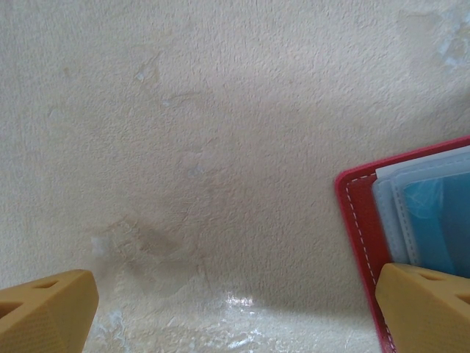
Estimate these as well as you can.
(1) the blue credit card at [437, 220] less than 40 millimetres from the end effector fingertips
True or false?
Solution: false
